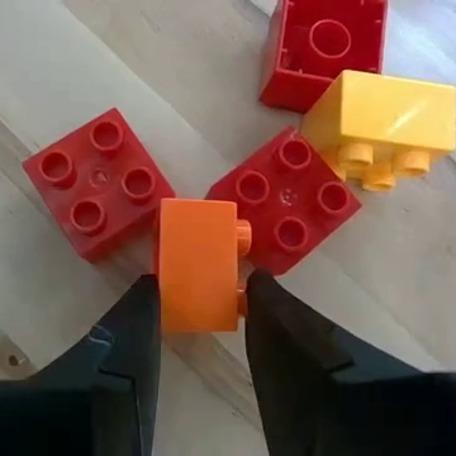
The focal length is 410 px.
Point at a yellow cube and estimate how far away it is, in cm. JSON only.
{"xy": [383, 120], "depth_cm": 10.9}
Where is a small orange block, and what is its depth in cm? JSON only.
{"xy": [196, 255], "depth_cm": 10.0}
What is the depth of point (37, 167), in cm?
11.4
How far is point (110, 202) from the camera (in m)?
0.11
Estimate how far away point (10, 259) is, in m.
0.13
